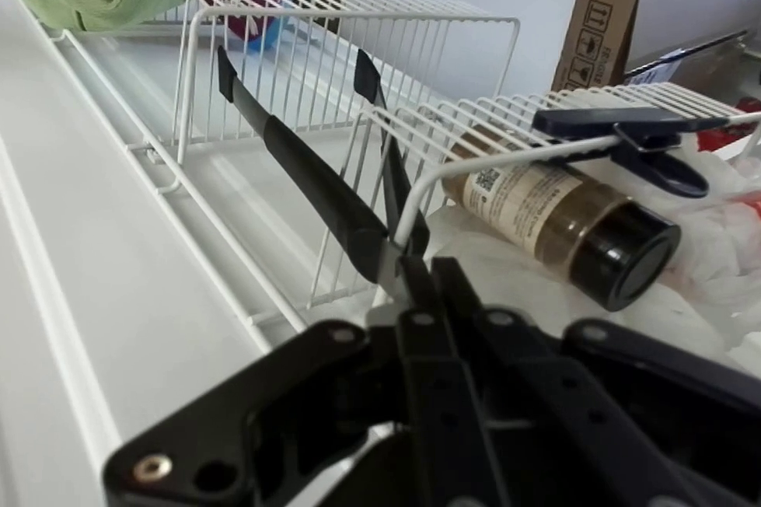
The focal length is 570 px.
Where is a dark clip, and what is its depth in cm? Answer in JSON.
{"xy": [648, 127], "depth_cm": 23.8}
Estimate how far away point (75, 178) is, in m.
0.371
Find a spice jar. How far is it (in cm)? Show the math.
Location: (596, 237)
Edge pixels: (532, 254), (586, 176)
Span in the image = √((586 − 532)² + (254 − 176)²) = 95 px
True span ≈ 4.0 cm
Distance = focal length × true span / span in the image = 570 × 4.0 / 95 = 24.0 cm
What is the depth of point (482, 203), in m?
0.274
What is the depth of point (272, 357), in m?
0.113
